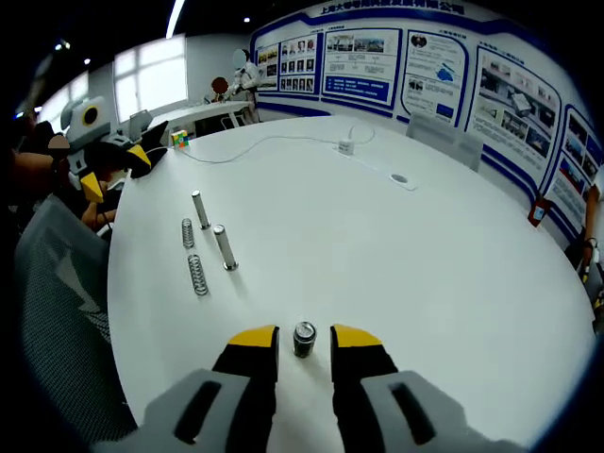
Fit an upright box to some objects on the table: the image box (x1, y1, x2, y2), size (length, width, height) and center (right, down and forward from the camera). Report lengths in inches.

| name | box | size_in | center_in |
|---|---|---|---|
| small metal cylinder | [213, 225, 238, 271] | [0.6, 0.3, 2.3] | [-3.1, 1.0, 7.8] |

